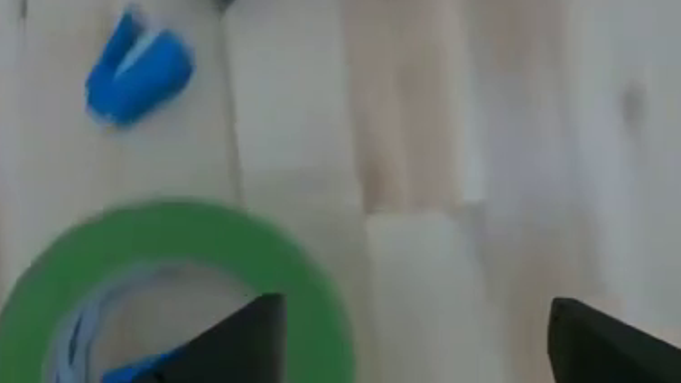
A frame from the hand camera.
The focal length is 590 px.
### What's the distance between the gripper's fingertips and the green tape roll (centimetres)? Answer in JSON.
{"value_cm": 11.2}

